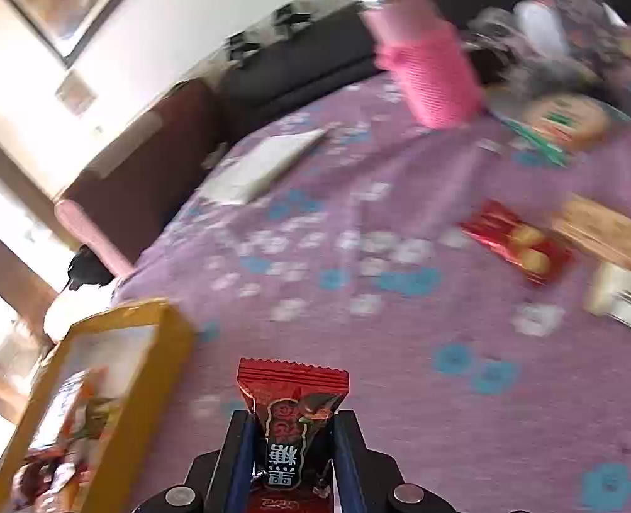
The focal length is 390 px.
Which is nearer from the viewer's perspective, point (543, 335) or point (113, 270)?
point (543, 335)

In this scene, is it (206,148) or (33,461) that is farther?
(206,148)

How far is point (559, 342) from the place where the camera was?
164 millimetres

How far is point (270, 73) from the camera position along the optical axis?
1452 mm

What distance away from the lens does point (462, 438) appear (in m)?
0.157

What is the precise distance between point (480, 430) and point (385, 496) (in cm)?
10.6

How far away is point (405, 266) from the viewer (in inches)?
10.25

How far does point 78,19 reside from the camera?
1615mm

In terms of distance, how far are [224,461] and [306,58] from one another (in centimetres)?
152.6

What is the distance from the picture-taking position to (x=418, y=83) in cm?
34.7

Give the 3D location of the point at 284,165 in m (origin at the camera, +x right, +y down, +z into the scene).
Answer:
(-0.039, -0.121, 0.504)

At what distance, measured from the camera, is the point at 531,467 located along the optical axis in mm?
129

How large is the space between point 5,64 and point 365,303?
3.180m

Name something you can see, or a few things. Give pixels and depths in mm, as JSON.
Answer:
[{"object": "purple tablecloth", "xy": [469, 456], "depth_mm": 149}, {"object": "red candy", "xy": [293, 449], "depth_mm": 103}]

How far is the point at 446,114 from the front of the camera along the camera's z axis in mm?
360

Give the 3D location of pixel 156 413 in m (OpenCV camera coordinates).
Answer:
(-0.128, 0.124, 0.274)

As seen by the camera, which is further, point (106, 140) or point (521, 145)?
point (106, 140)

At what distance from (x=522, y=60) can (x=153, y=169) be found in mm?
1431
